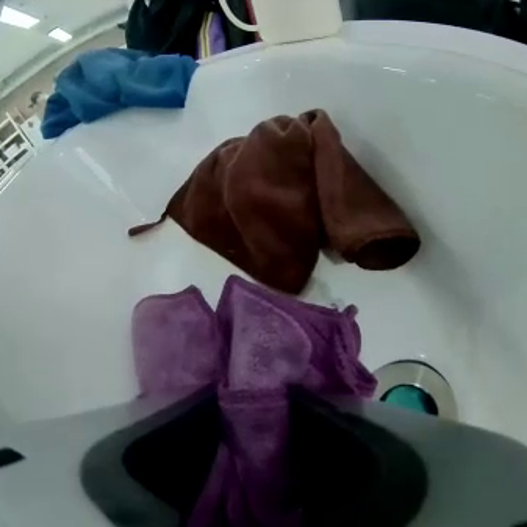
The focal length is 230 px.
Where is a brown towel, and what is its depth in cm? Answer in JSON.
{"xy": [288, 205], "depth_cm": 14.5}
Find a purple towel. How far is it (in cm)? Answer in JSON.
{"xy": [255, 344], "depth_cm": 9.9}
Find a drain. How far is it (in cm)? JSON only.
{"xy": [418, 385], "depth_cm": 11.5}
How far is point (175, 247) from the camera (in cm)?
18.7
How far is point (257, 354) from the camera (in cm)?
9.7
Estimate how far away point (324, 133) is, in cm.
13.8
